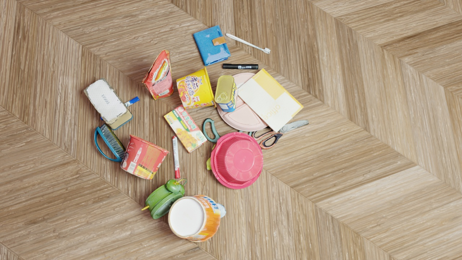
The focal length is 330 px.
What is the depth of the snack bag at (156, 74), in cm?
108.8
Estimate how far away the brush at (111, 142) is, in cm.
110.1
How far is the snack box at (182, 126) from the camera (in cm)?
114.8
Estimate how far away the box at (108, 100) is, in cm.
111.4
